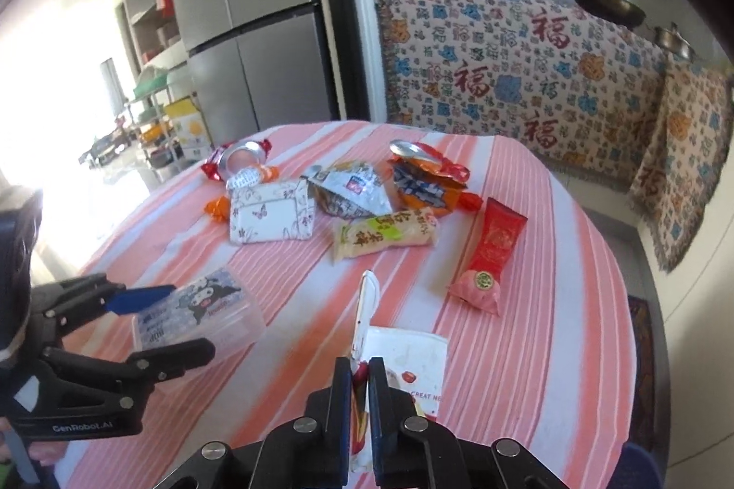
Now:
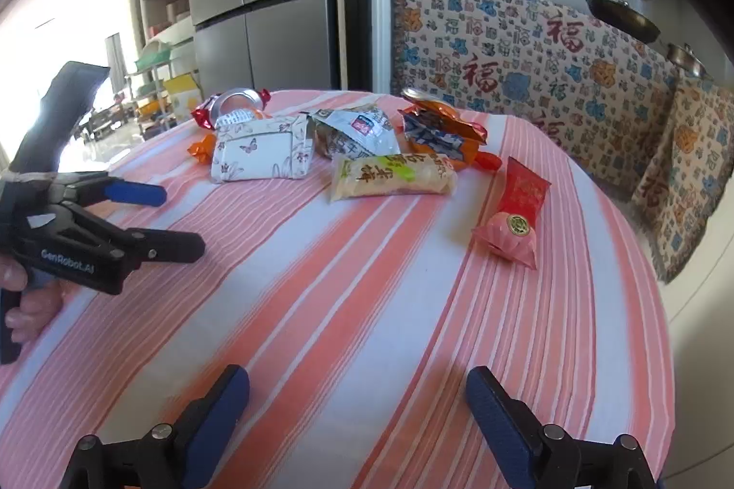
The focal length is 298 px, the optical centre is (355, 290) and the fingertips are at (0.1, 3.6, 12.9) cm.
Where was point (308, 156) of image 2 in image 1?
[311, 216]
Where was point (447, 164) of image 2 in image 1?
[429, 219]
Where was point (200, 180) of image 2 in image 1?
[221, 240]
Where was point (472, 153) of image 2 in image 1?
[453, 200]
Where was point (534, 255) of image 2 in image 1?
[496, 304]
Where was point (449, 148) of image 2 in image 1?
[433, 197]
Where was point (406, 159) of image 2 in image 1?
[393, 220]
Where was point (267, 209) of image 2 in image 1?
[283, 273]
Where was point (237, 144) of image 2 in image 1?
[249, 211]
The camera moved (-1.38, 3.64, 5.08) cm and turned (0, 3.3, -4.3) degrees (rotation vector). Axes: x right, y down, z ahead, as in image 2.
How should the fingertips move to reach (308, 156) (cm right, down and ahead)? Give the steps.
Match in image 1: (311, 216)
Lens distortion: too large to triangulate
Depth: about 20.8 cm
Right of the camera: about -3.6 cm
Down from the camera: about -10.2 cm
From the fingertips = (right, down, depth) - fingertips = (-3.6, -10.2, 20.8) - (0.1, 3.6, 12.9) = (-3.7, -13.8, 7.9) cm
Is that point where the fingertips would close? no
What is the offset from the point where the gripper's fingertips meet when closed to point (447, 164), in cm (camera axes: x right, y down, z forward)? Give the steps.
Match in image 1: (429, 219)
Lens distortion: too large to triangulate
Depth: about 19.2 cm
Right of the camera: about 6.6 cm
Down from the camera: about -9.0 cm
From the fingertips = (right, down, depth) - fingertips = (6.6, -9.0, 19.2) - (0.1, 3.6, 12.9) = (6.5, -12.6, 6.3) cm
Is that point where the fingertips would close? no
